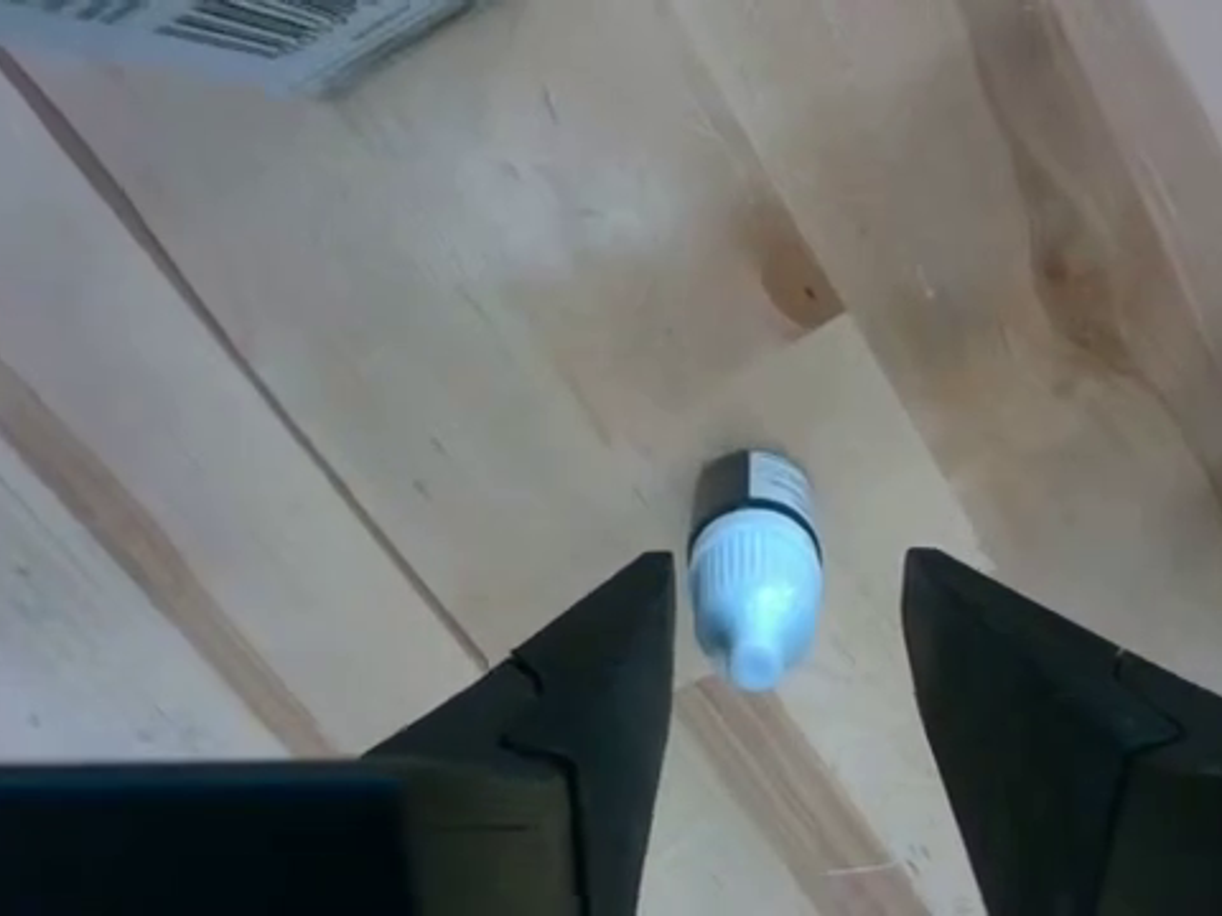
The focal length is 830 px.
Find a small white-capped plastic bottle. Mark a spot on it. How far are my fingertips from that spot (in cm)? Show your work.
Where the fingertips would meet: pixel (810, 597), depth ≈ 10.9 cm
Small white-capped plastic bottle: pixel (754, 566), depth ≈ 9.9 cm
Ahead = object depth - fingertip depth = 9.9 - 10.9 = -1.0 cm
Right of the fingertips ≈ -0.8 cm
Down from the fingertips ≈ -0.5 cm
Straight-line distance = √(ahead² + right² + down²) = √((-1.0)² + (-0.8)² + (-0.5)²) = 1.4 cm
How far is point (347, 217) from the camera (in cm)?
12.4
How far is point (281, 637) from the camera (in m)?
0.148
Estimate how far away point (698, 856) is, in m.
0.160
